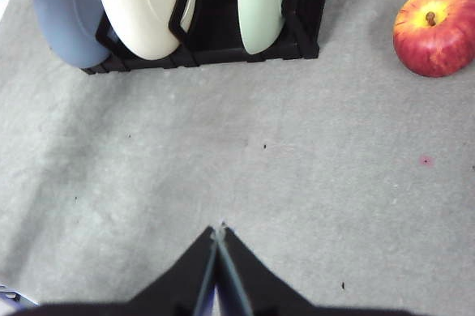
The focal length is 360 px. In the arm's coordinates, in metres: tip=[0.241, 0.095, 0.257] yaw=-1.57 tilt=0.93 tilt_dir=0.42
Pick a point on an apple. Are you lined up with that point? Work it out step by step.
Apple: pixel (434, 24)
Spot straight below the gripper: (355, 308)
Gap right in the image ≈ 0.107 m
Gap up in the image ≈ 0.213 m
Image right, in the arm's axes = (cos(yaw), sin(yaw)) = (cos(-1.57), sin(-1.57)) = (0.001, -1.000)
Image up, in the arm's axes = (-sin(yaw), cos(yaw)) = (1.000, 0.001)
Move = gap right · image right + gap up · image up = 0.107 · (0.001, -1.000) + 0.213 · (1.000, 0.001) = (0.213, -0.107) m
New position = tip + move = (0.241, 0.095) + (0.213, -0.107) = (0.454, -0.012) m
Length of the move = √(0.213² + (-0.107)²) = 0.238 m
Lined up (within 0.02 m)? 0.238 ≥ 0.02, so no
